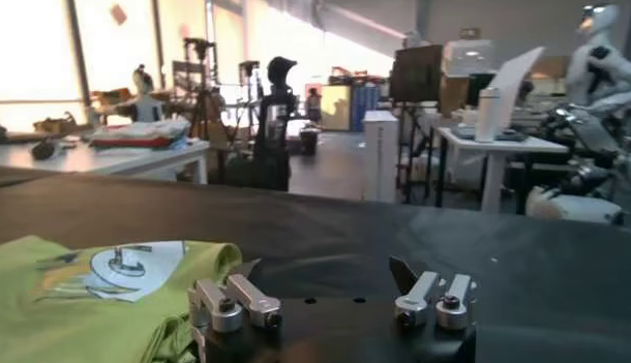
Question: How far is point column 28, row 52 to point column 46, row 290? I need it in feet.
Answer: About 13.9 ft

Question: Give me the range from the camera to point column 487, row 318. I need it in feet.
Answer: About 1.0 ft

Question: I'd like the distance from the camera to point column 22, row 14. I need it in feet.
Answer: About 10.7 ft

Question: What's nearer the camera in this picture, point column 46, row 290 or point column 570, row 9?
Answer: Point column 46, row 290

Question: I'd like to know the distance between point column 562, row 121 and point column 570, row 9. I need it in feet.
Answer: About 19.6 ft

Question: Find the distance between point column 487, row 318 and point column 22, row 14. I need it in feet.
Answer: About 15.0 ft

